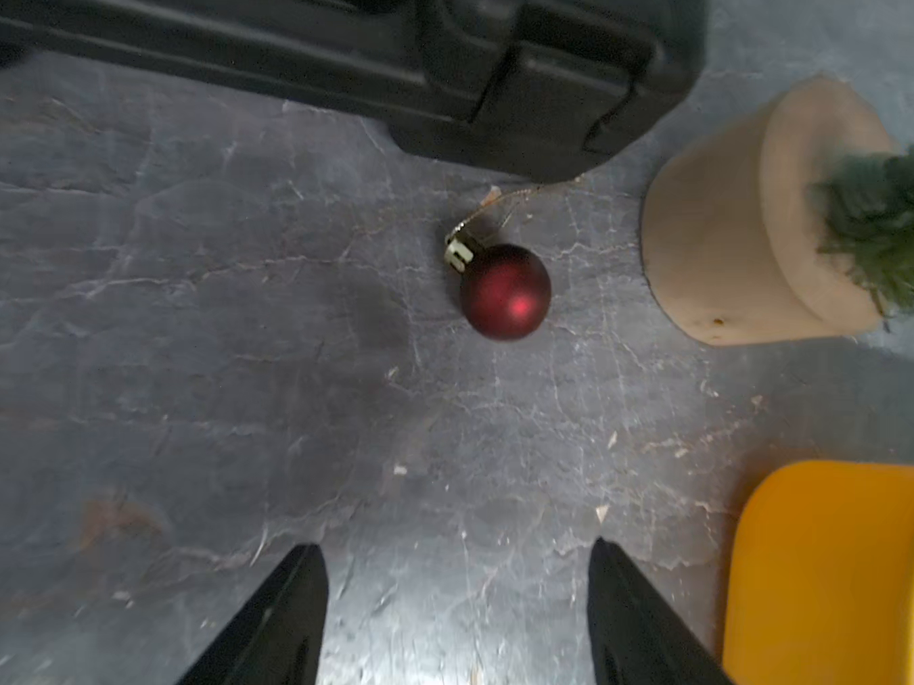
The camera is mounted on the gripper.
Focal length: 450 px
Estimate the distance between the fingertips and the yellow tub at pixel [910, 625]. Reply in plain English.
The gap is 128 millimetres.

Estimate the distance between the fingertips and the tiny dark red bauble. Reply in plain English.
The gap is 83 millimetres.

